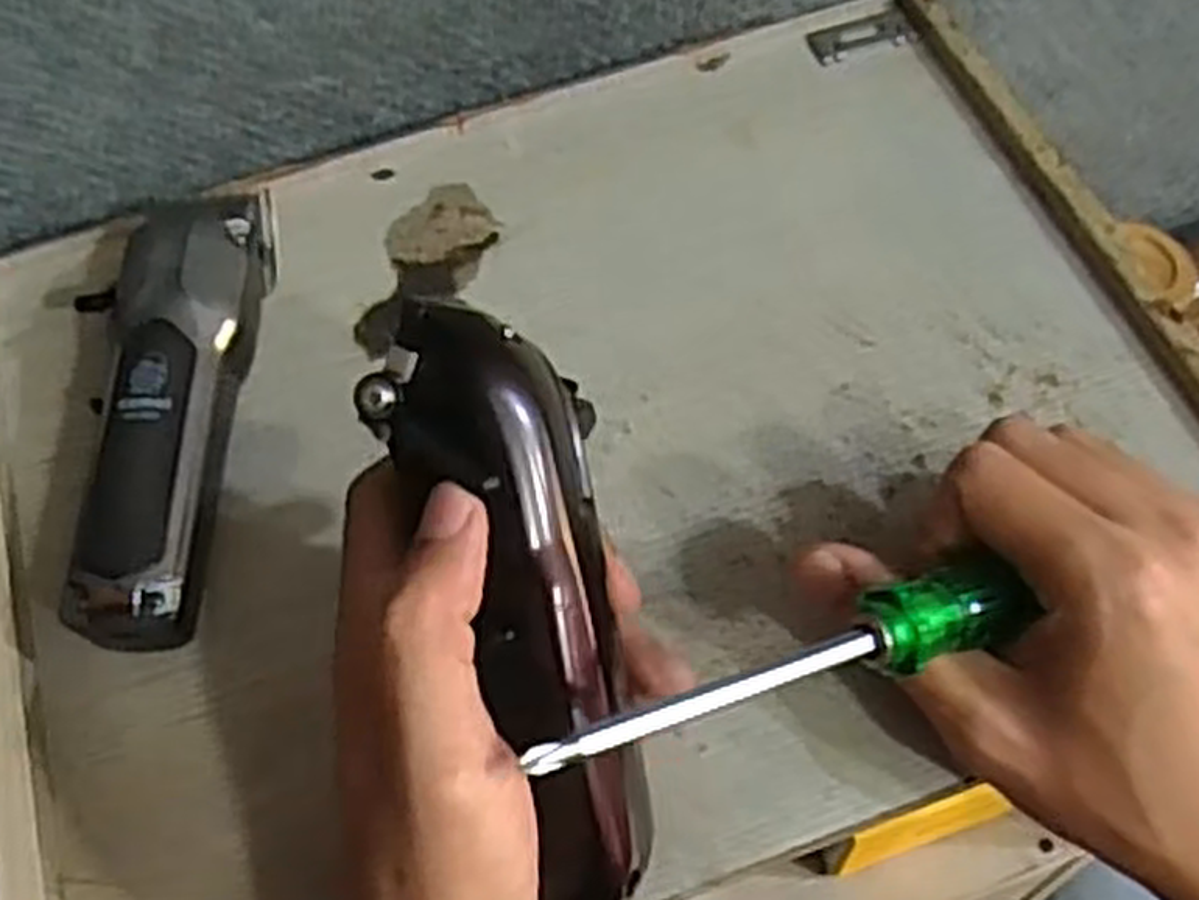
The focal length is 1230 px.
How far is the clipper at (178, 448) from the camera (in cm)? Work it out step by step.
Opposite edges: (210, 197), (103, 648)
Actual size ~ 15.0 cm
Size in pixels = sqrt((210 - 103)**2 + (648 - 197)**2) = 464 px
Distance from the camera = focal length * actual size / size in pixels = 1230 * 15.0 / 464 = 39.8 cm
